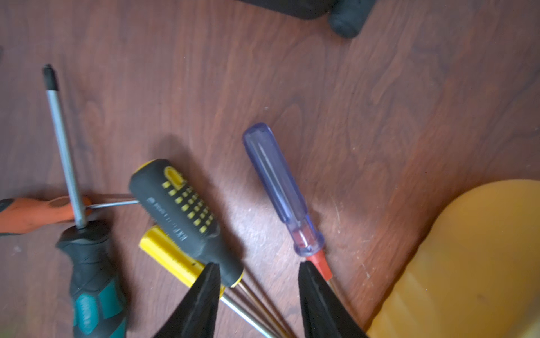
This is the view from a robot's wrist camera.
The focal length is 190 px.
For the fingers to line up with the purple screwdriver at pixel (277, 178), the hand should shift 1 centimetre right.
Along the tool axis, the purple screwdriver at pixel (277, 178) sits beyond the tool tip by 4 centimetres.
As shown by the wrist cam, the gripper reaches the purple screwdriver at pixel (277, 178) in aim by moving up.
